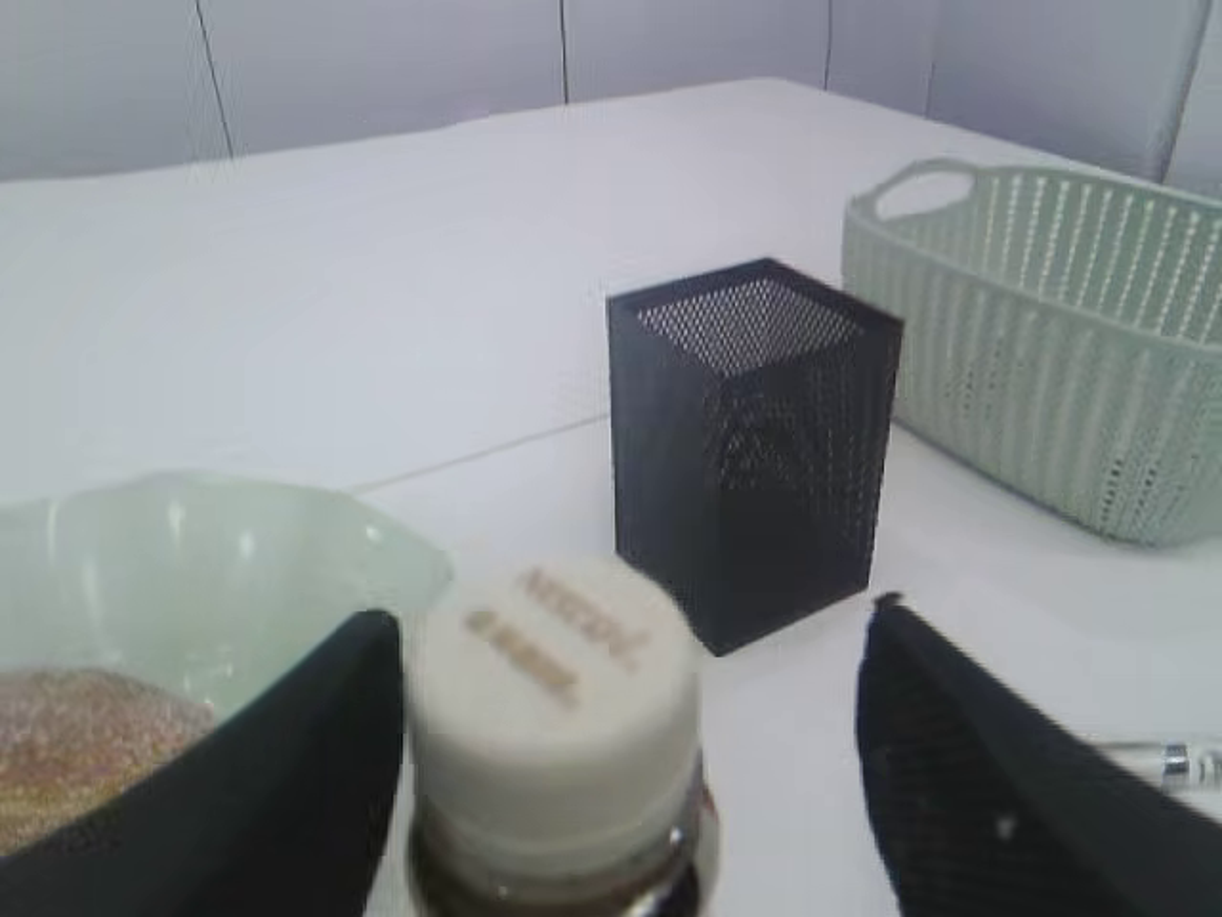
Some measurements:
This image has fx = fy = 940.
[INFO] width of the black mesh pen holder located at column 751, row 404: 0.095 m
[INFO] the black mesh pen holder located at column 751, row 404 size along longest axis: 0.139 m
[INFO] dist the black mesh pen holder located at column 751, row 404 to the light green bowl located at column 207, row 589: 0.196 m
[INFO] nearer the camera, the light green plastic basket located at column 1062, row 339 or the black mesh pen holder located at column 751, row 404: The black mesh pen holder
